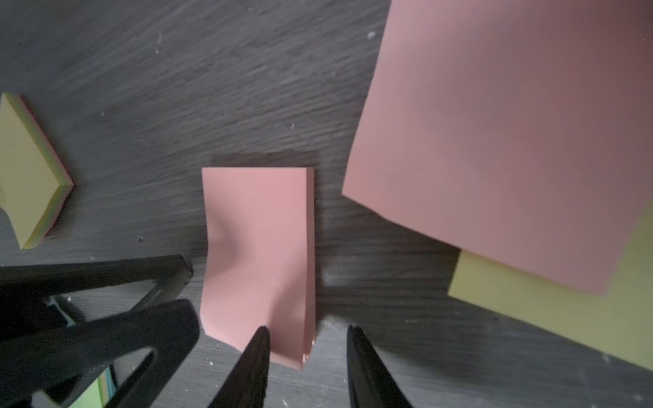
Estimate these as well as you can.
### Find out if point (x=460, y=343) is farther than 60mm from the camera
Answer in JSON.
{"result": true}

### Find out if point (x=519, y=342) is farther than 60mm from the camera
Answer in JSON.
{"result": true}

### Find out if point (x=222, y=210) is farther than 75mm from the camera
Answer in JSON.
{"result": true}

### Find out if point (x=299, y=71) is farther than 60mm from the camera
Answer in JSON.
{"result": true}

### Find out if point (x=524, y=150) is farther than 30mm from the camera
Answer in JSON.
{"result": true}

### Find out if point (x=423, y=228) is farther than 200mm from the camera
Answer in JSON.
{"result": false}

